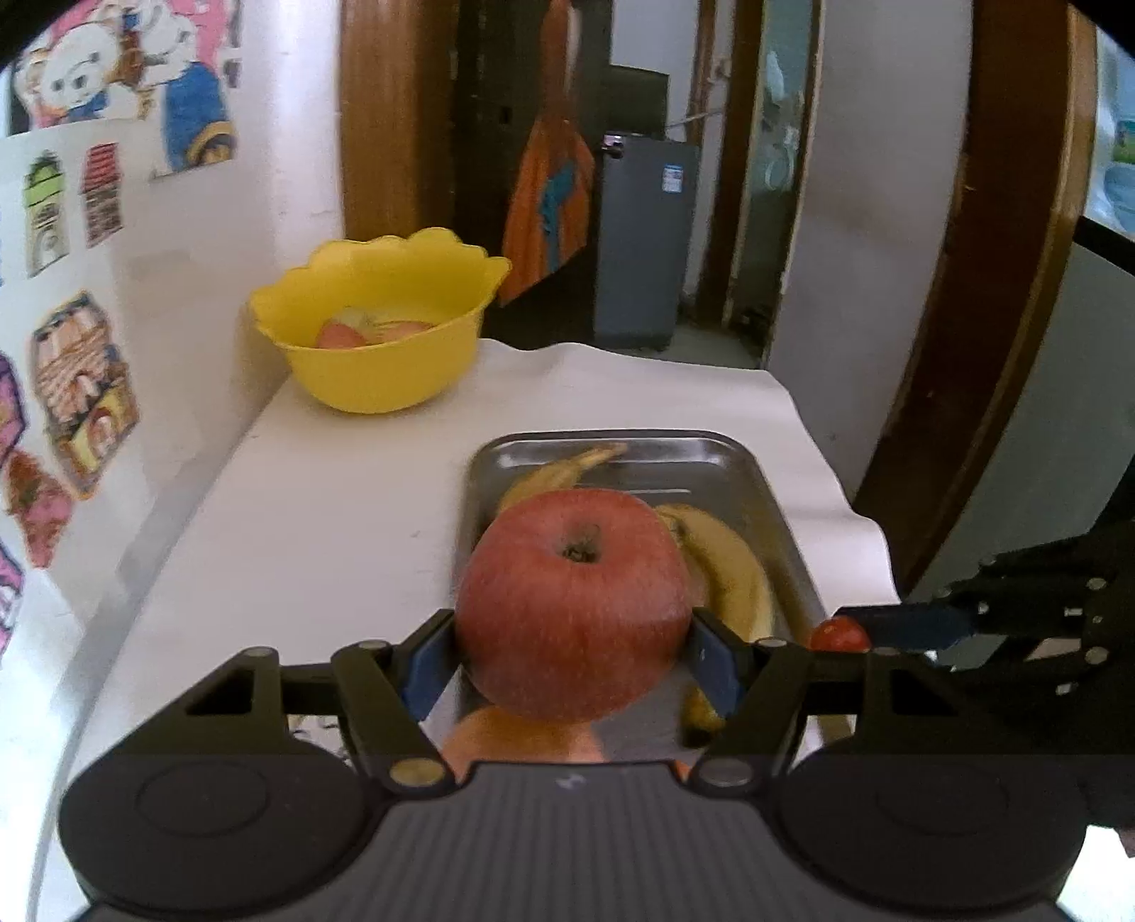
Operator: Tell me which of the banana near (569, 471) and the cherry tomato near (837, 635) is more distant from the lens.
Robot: The banana sits farther back.
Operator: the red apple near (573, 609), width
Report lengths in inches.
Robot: Looks like 2.4 in.
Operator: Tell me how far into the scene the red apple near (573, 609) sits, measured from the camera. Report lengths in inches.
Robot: Maybe 4.7 in.
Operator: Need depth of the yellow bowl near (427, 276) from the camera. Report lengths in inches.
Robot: The depth is 17.8 in.
